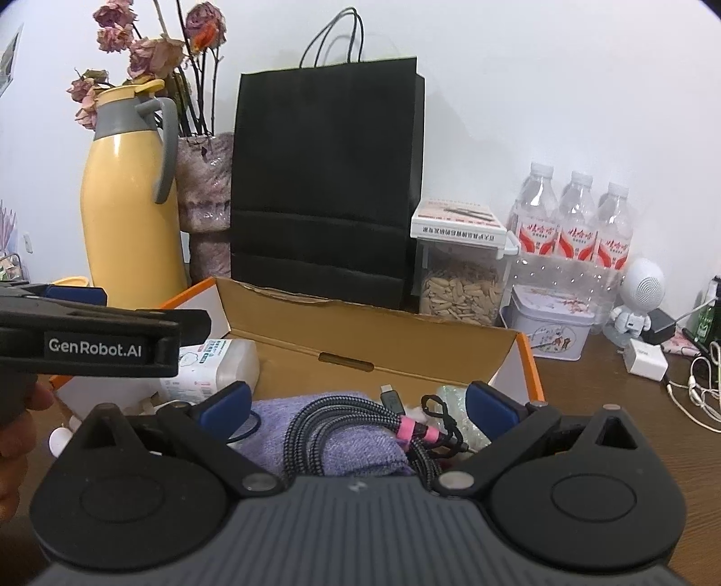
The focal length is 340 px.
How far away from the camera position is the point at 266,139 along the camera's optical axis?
0.387m

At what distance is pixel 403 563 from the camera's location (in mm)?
37

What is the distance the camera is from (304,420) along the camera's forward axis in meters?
0.168

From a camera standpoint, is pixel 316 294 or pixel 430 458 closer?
pixel 430 458

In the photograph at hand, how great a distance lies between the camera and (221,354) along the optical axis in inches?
10.37

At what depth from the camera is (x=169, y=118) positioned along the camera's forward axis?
280mm

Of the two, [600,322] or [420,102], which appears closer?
[420,102]

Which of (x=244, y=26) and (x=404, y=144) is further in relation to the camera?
(x=244, y=26)

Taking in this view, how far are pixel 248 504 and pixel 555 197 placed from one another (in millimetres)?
470

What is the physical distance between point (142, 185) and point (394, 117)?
29.3 centimetres

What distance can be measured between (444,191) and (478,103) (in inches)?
5.49

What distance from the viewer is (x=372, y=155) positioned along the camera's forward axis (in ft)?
1.156

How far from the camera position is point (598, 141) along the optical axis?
34.9cm

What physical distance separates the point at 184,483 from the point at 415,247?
0.365m

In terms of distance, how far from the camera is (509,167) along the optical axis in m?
0.410

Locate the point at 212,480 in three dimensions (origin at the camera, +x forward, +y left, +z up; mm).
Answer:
(53, 28, -34)

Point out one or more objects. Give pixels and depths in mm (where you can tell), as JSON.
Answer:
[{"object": "white charger", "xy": [647, 358], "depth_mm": 307}, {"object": "folded purple cloth", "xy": [333, 432], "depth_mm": 164}, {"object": "brown desk", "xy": [586, 379], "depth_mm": 318}, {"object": "white astronaut figurine", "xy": [639, 293], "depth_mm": 352}, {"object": "crumpled clear wrapper", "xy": [450, 397]}, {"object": "coiled braided charging cable", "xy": [355, 419]}]

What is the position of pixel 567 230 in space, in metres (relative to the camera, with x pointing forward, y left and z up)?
(0.375, -0.272, 0.094)
